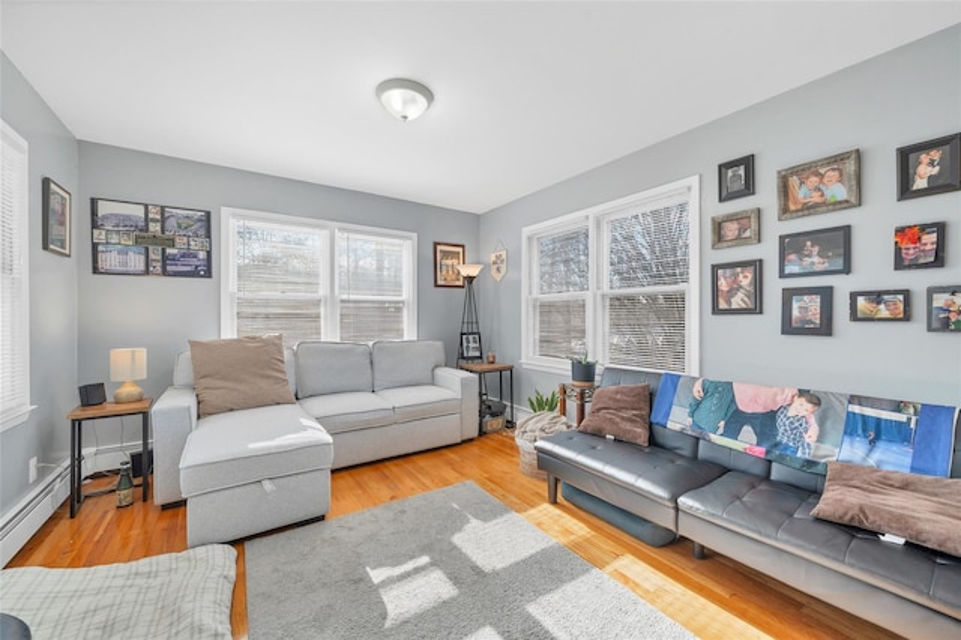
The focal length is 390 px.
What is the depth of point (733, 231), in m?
2.55
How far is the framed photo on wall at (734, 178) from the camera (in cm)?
254.3
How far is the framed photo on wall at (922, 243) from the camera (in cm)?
186.6
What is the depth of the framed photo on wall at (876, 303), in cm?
197.7
